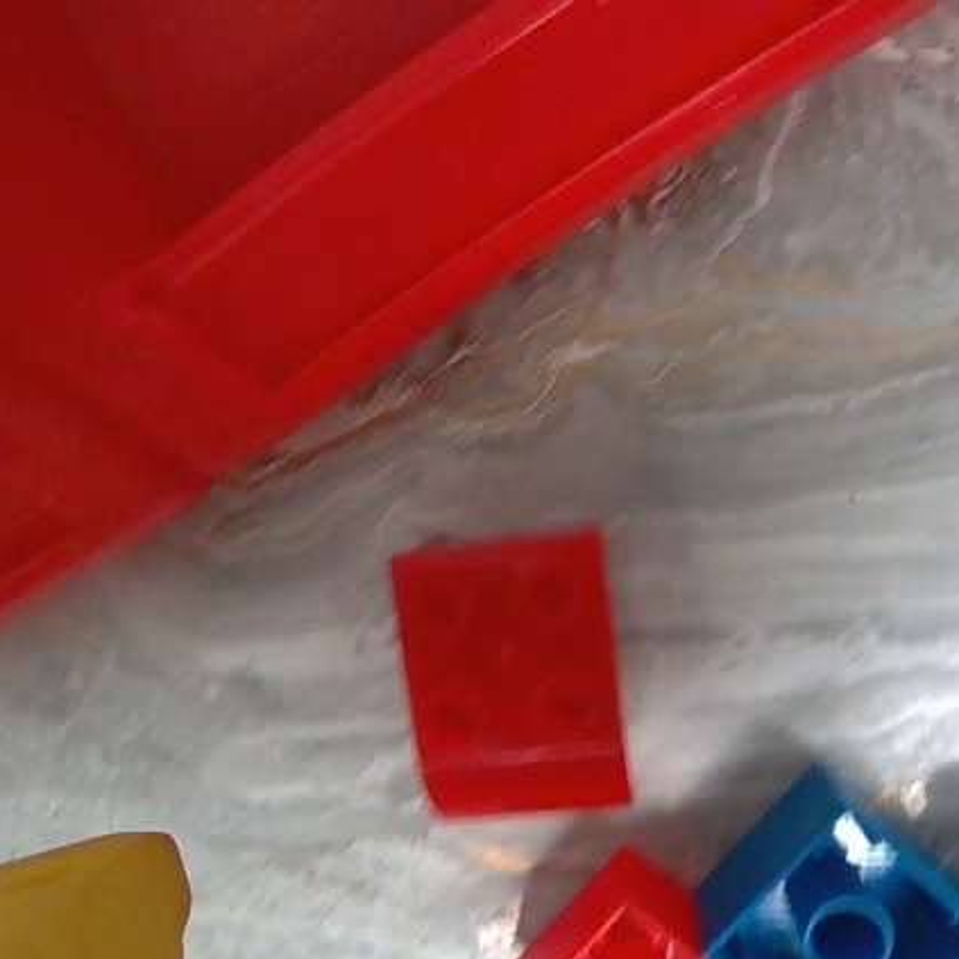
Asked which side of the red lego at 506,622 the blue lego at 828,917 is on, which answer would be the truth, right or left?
Right
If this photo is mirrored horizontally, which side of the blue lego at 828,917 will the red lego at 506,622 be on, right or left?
Right
